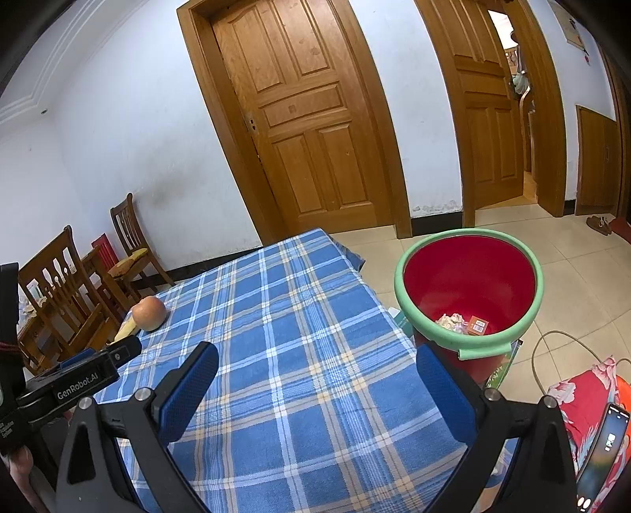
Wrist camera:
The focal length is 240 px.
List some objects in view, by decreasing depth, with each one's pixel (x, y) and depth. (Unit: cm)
wooden chair: [140, 255]; 151.7 cm
wooden door: [291, 66]; 107.5 cm
crumpled paper: [456, 322]; 46.9 cm
small orange box: [476, 326]; 43.3 cm

